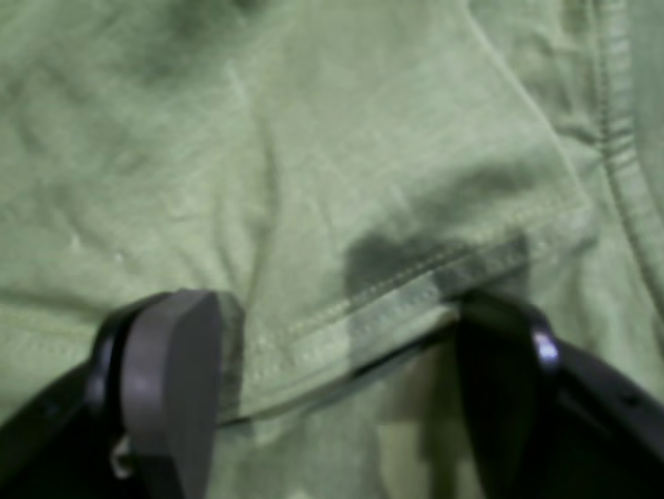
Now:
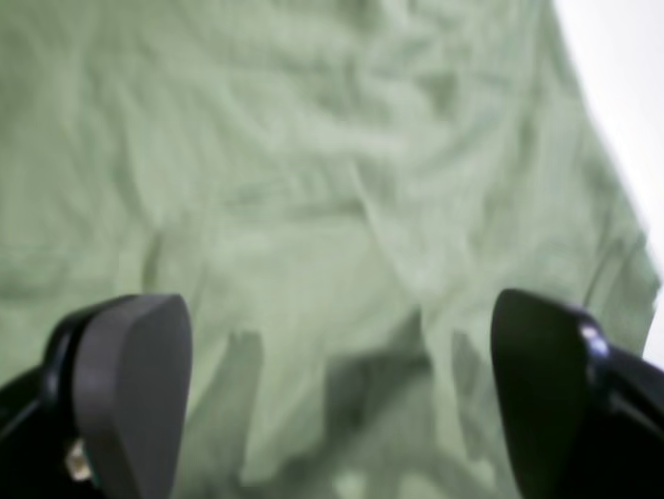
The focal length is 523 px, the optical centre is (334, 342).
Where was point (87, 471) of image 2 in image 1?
on the gripper
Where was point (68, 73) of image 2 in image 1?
out of view
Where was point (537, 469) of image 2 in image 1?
on the gripper
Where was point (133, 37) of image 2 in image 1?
out of view
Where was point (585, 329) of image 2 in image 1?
on the gripper
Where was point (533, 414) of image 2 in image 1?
on the gripper
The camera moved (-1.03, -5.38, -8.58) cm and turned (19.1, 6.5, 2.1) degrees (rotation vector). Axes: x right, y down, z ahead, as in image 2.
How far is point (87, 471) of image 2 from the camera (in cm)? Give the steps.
Match in image 1: it moves with the camera, so can't triangulate
Estimated depth ≈ 8.0 cm
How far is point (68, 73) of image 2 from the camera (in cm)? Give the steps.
Match in image 1: out of view, so can't triangulate
Estimated depth ≈ 21.2 cm
